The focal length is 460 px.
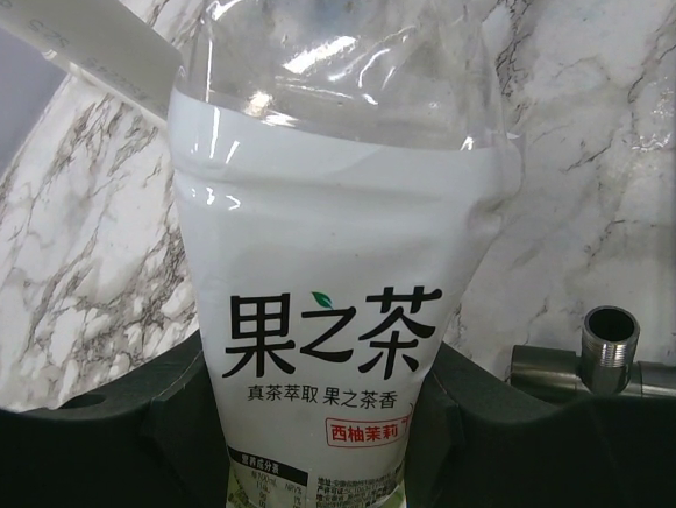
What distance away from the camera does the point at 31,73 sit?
1.711 feet

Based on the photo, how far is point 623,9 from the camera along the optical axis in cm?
25.9

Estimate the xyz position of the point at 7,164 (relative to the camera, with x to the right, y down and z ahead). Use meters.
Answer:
(-0.406, -0.109, 0.558)

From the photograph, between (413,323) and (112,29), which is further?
(112,29)

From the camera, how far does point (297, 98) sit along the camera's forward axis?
0.076 m

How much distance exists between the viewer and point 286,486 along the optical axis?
10.3 cm

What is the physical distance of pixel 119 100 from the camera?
1.549 feet

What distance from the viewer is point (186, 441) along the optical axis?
0.279 ft

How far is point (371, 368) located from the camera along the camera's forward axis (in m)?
0.088

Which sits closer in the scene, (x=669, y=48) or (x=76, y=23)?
(x=76, y=23)

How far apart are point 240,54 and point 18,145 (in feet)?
2.007

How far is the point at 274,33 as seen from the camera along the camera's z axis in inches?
3.15

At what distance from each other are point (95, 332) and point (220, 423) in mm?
360

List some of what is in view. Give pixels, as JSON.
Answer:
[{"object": "clear bottle", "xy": [338, 204]}]

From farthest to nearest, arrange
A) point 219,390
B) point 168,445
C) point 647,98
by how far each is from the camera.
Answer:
point 647,98 → point 219,390 → point 168,445

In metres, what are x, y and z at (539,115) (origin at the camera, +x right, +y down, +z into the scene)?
(0.119, -0.082, 0.268)

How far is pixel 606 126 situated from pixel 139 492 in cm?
27.6

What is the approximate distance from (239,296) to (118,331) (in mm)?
363
